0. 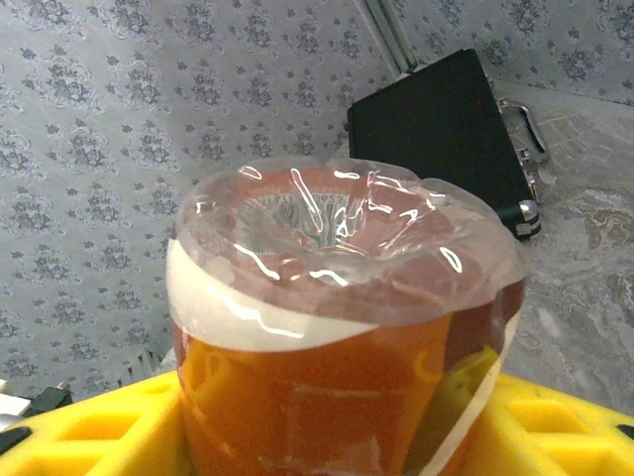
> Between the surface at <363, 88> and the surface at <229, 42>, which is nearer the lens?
surface at <229, 42>
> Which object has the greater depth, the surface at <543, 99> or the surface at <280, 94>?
surface at <280, 94>
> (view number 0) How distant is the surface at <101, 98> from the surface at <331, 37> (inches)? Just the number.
14.4
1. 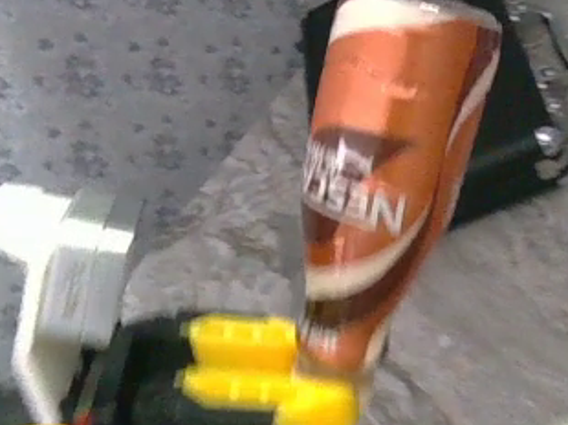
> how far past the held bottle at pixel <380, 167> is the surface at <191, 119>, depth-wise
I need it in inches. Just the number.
23.1
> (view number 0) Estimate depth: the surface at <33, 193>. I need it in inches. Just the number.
20.1
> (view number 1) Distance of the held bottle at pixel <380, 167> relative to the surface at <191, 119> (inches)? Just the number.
23.9
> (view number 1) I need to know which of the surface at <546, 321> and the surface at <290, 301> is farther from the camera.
surface at <290, 301>
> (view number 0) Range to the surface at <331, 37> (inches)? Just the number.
25.0
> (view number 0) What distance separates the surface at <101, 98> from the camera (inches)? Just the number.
19.8
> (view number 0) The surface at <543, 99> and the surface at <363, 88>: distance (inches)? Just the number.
12.3
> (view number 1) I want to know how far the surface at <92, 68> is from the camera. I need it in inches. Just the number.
29.0
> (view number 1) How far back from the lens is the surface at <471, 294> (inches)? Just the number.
21.6
